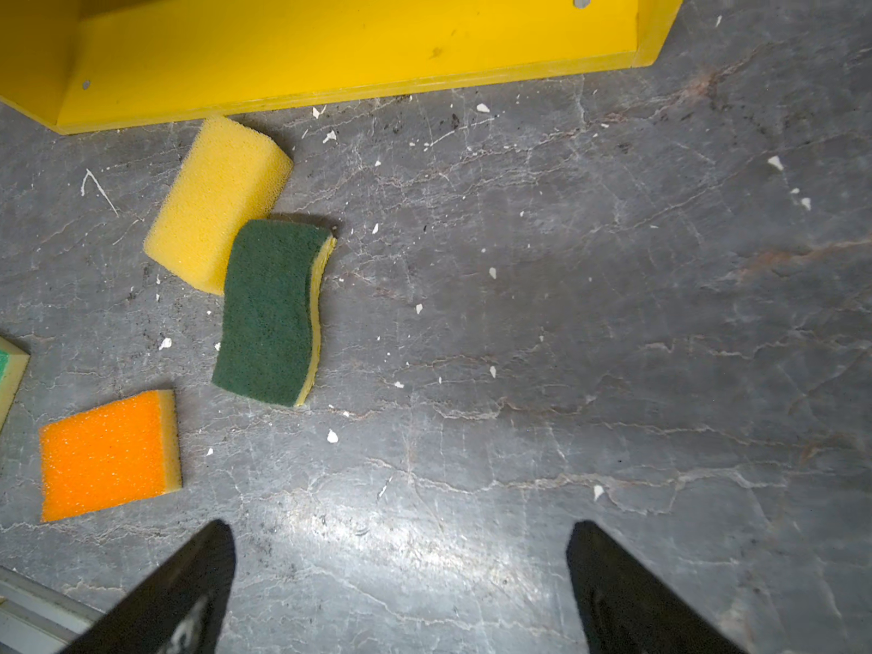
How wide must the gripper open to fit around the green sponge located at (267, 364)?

66 mm.

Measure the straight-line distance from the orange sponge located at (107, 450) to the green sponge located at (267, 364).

146 mm.

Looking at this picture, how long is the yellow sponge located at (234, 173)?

112 mm.

